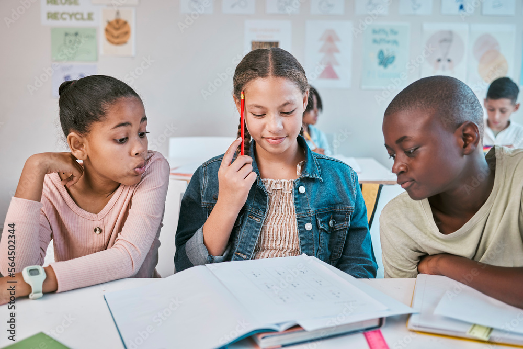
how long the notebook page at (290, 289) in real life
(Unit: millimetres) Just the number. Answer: 243
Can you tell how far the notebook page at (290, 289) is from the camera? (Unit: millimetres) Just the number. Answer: 784
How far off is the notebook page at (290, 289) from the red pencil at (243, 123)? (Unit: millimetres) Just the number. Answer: 371
